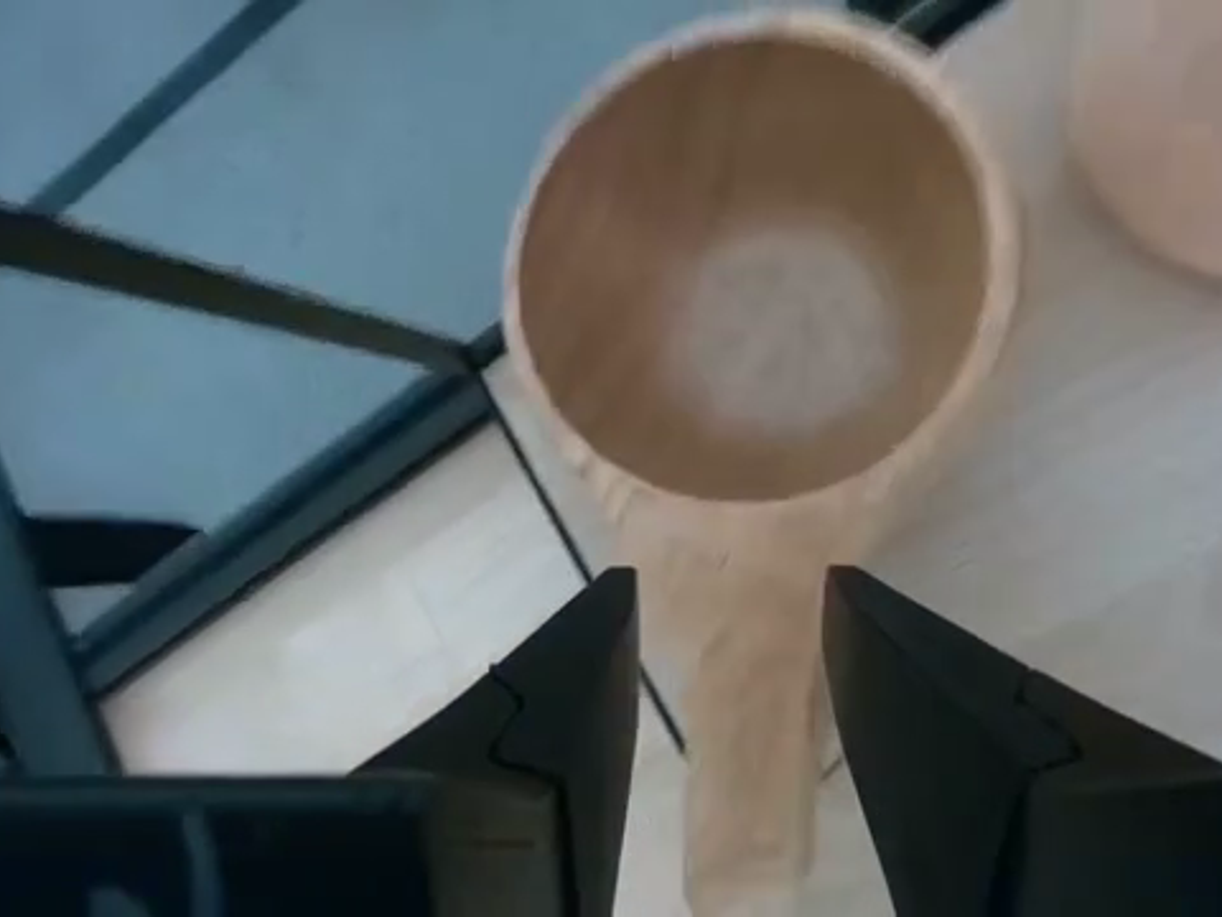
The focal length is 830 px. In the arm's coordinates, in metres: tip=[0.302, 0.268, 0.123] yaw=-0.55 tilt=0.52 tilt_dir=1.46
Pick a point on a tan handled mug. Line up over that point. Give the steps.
Tan handled mug: at (762, 268)
Where the gripper would land: (752, 604)
Error right in the picture ≈ -0.003 m
Error up in the picture ≈ 0.070 m
Picture right, in the arm's axes = (cos(yaw), sin(yaw)) = (cos(-0.55), sin(-0.55)) = (0.853, -0.523)
Picture up, in the arm's axes = (-sin(yaw), cos(yaw)) = (0.523, 0.853)
Move = error right · picture right + error up · picture up = -0.003 · (0.853, -0.523) + 0.070 · (0.523, 0.853) = (0.034, 0.061) m
Goal = tip + move = (0.302, 0.268) + (0.034, 0.061) = (0.336, 0.329) m
Length of the move = √(0.034² + 0.061²) = 0.070 m
Lined up before the move (within 0.02 m)? 0.070 ≥ 0.02, so no
